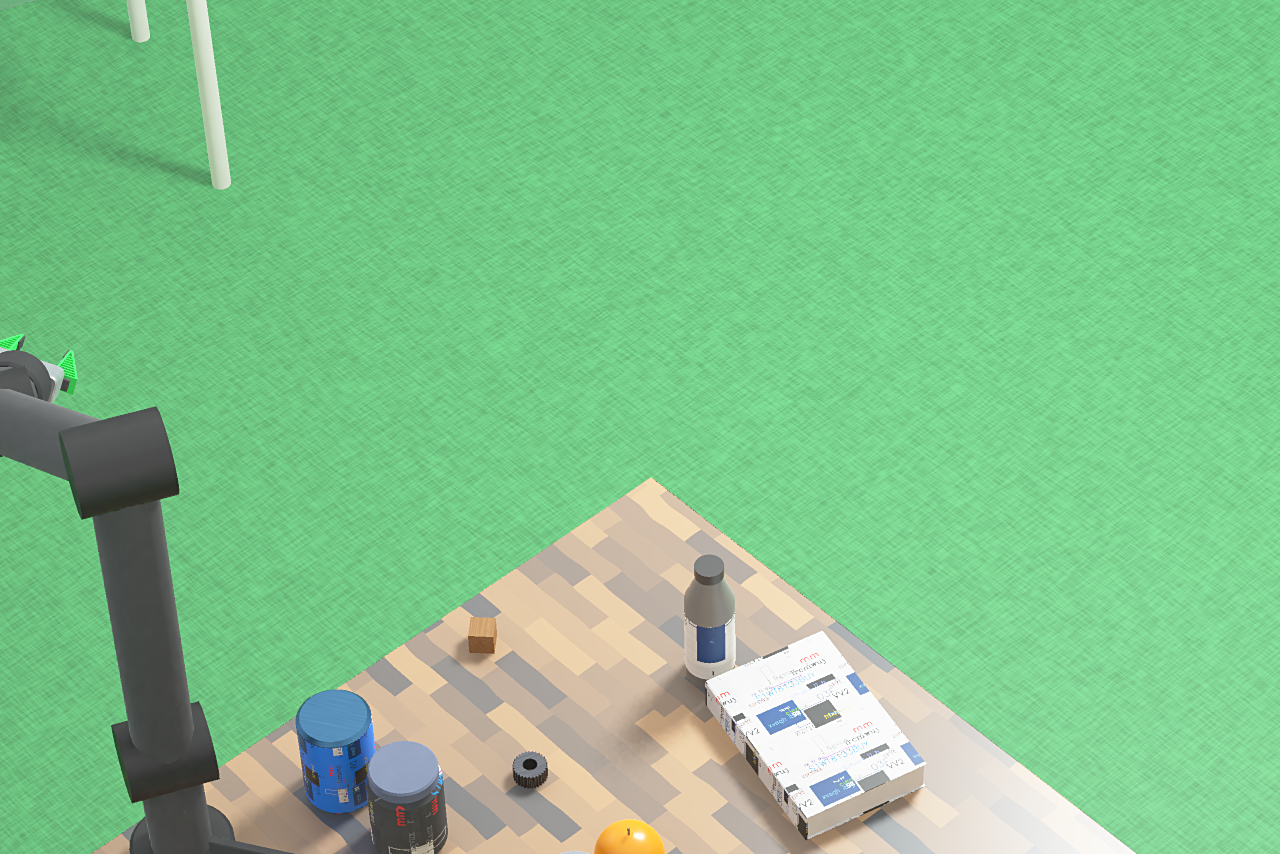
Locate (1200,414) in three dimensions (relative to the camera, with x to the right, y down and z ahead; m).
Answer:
(0.769, -0.017, 4.813)

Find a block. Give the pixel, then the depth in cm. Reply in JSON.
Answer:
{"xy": [482, 635], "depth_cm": 358.5}

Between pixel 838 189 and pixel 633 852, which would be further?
pixel 838 189

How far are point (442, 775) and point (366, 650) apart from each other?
1.18m

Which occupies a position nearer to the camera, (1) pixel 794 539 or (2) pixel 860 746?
(2) pixel 860 746

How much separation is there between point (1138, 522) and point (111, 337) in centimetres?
146.4

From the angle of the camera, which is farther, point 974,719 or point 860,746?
point 974,719

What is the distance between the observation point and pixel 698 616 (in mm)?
3487

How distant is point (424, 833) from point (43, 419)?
1.962ft

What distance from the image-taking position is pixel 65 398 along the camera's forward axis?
4.88m

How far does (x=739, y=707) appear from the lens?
3.50 m

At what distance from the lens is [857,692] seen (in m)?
3.51

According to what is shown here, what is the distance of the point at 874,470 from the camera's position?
187.02 inches

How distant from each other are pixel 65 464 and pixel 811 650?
900mm

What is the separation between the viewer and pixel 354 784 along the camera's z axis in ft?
11.25

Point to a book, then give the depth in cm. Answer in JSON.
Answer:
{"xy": [815, 735], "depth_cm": 347.1}

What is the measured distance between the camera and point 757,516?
469.5 cm

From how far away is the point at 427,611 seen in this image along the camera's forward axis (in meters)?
4.59

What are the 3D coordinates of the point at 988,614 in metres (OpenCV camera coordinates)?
(0.453, 0.244, 4.563)
